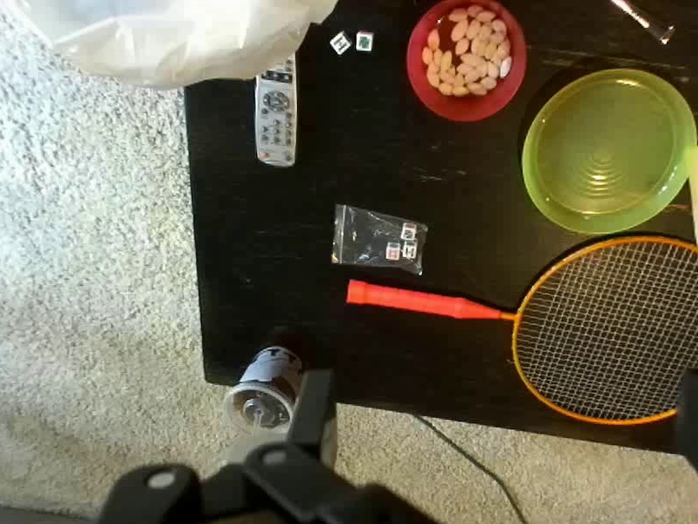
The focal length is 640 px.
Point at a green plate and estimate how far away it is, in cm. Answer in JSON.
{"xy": [597, 142], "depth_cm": 72.6}
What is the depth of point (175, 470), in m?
0.109
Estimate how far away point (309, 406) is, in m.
0.136
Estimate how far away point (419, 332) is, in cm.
90.0
